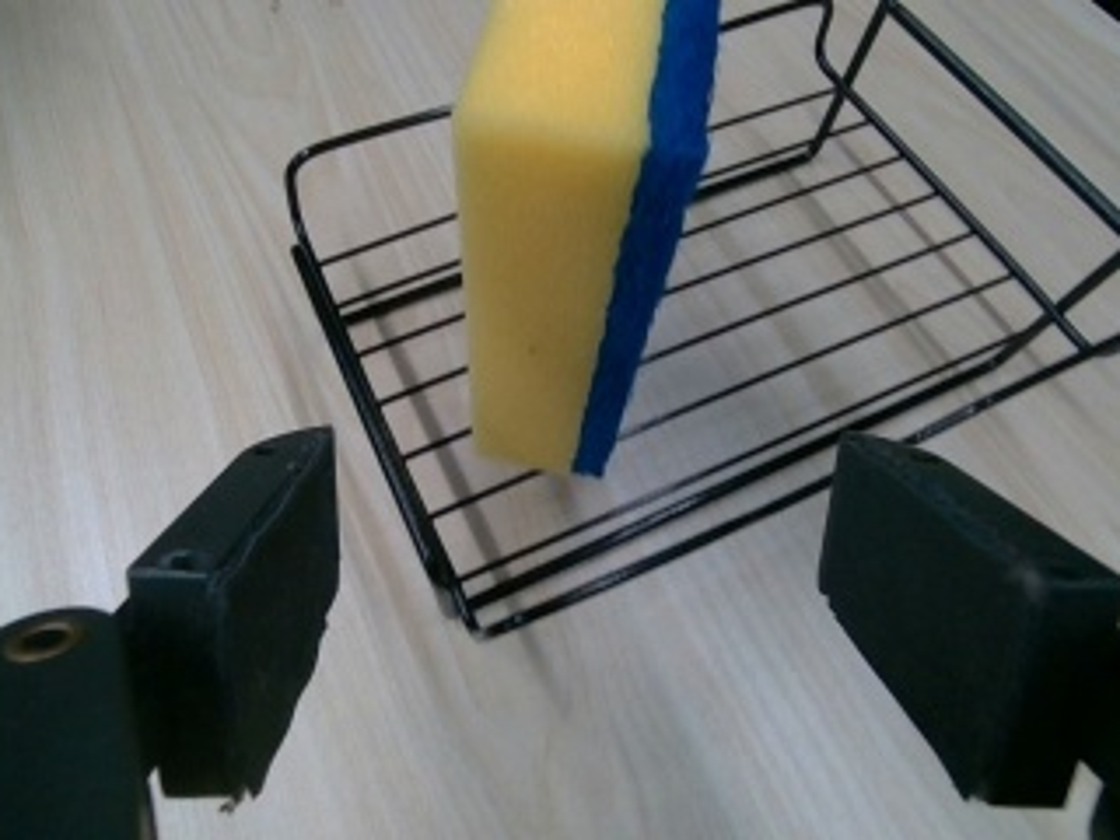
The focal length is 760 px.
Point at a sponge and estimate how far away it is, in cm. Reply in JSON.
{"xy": [582, 106], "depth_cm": 10.3}
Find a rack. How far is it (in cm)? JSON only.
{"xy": [855, 316], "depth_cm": 26.3}
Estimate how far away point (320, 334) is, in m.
0.257
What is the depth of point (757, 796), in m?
0.193
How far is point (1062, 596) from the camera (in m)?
0.065
